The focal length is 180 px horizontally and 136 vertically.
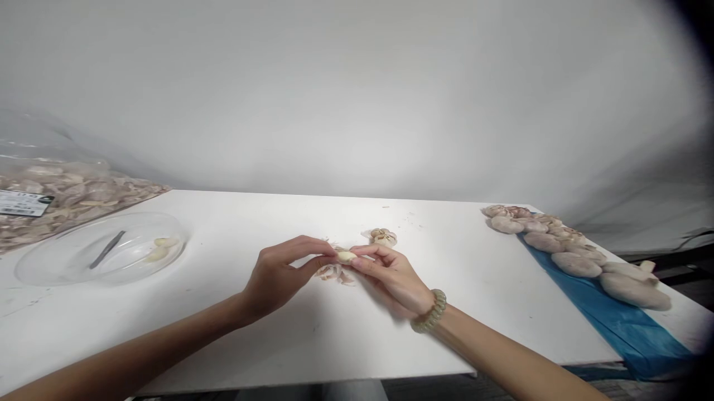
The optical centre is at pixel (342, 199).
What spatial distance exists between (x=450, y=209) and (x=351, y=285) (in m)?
0.385

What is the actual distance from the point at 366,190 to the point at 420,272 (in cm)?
39.1

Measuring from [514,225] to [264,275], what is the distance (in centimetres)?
51.5

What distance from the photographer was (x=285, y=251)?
7.18 inches

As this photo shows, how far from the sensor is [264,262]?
17.4cm

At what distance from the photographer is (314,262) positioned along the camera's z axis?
207 mm

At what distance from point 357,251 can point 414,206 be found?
0.312m

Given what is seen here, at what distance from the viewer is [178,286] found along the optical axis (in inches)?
9.55

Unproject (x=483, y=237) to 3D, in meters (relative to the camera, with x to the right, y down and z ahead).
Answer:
(0.315, 0.112, 0.394)

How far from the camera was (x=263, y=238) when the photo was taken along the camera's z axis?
33.5cm

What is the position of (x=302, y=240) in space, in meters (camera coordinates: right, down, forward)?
(-0.047, 0.062, 0.206)

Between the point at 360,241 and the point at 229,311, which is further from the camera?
the point at 360,241

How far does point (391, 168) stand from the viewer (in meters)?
0.608

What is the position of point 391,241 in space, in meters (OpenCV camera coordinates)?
(0.087, 0.099, 0.317)

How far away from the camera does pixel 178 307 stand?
221mm

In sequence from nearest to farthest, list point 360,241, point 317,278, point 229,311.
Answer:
point 229,311 → point 317,278 → point 360,241

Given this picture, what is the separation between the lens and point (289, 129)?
1.864ft

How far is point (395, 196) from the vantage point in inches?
24.73

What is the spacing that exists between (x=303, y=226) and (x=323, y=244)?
0.168 m

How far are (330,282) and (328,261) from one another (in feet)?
0.288

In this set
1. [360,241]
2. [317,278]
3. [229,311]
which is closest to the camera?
[229,311]
